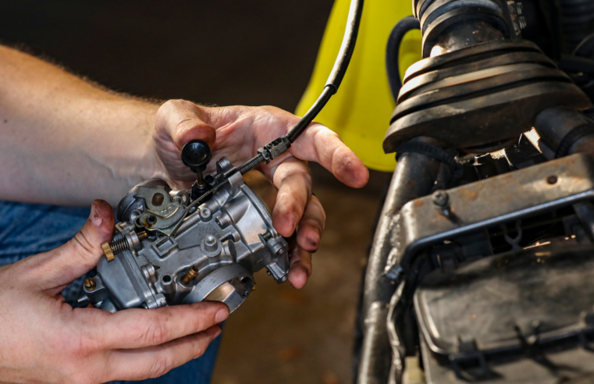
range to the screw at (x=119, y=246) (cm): 42
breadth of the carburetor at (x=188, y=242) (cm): 9
